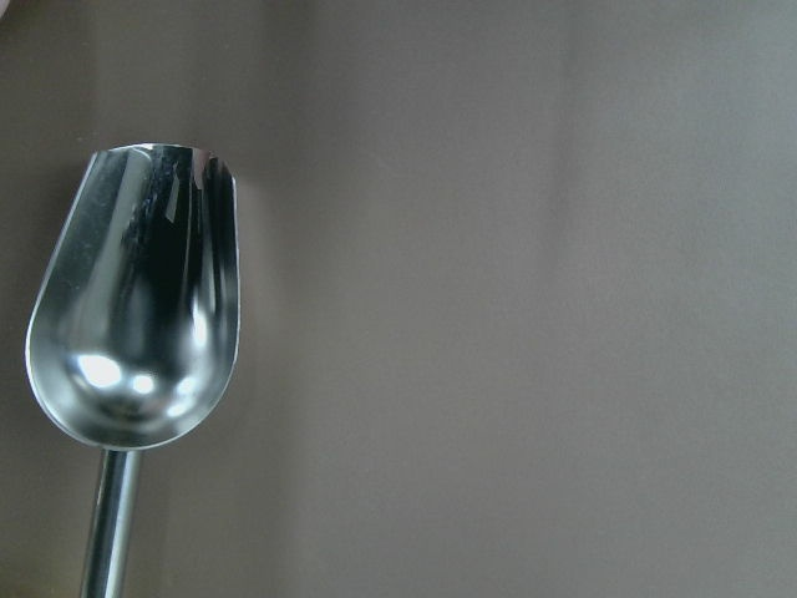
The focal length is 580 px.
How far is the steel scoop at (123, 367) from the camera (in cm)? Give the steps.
True size: about 9.4 cm
Opposite edges: (27, 338), (219, 397)
Size in the image = sqrt((219 - 27)^2 + (397 - 338)^2) = 201 px
Depth = focal length * true size / size in the image = 580 * 9.4 / 201 = 27.1 cm
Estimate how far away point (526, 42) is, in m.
0.294
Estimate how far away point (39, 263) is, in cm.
30.7
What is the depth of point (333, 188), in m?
0.303
